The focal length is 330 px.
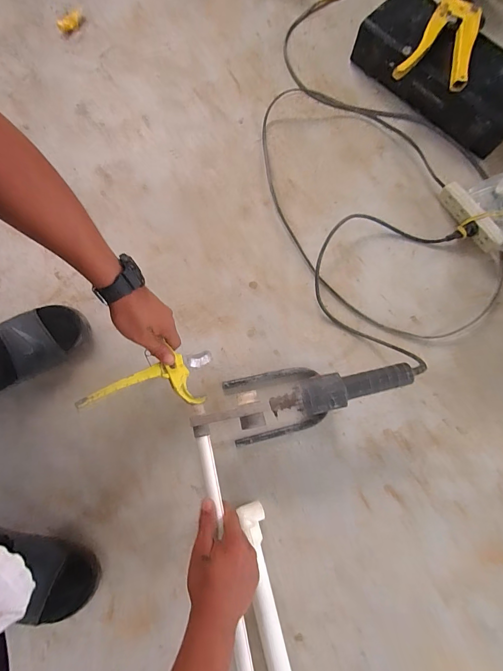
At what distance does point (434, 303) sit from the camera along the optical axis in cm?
63.5

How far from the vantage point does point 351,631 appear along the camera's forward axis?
1.658 feet

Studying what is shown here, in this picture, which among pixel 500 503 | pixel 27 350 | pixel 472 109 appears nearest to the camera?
pixel 27 350

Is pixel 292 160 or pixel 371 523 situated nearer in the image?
pixel 371 523

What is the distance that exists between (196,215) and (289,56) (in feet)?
1.396

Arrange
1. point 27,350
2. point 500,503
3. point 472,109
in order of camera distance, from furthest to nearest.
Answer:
point 472,109 > point 500,503 > point 27,350

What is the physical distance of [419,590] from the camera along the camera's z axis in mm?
523

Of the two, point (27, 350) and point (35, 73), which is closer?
point (27, 350)

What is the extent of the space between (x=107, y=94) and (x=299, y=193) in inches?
18.39

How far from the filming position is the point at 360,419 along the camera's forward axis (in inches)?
22.90

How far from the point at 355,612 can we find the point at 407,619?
81mm

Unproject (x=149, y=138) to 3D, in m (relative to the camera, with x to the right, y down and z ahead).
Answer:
(-0.214, -0.406, 0.673)

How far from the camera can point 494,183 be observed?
2.218 ft

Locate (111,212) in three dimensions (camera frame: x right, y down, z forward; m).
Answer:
(-0.281, -0.243, 0.639)

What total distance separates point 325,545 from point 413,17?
98.8 centimetres

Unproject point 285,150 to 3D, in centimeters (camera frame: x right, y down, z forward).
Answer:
(6.6, -38.4, 69.5)

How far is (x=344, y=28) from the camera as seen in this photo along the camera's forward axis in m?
0.800

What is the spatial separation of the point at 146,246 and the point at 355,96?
570mm

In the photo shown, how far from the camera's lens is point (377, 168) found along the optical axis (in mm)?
696

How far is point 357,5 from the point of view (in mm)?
813

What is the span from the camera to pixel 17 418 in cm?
53.9

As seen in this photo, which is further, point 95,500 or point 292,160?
point 292,160

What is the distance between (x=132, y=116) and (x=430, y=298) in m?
0.708
